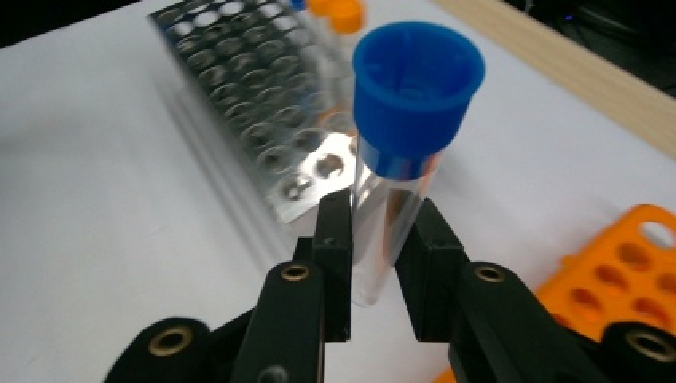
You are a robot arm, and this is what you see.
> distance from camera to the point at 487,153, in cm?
Approx. 29.2 centimetres
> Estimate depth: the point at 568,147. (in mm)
Approx. 292 millimetres
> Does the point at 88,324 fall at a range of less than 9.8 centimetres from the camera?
No
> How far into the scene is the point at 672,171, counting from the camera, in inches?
Approx. 10.8 inches
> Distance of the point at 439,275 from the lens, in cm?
Approx. 7.3 centimetres
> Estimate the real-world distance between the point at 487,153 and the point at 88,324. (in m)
Approx. 0.326 metres
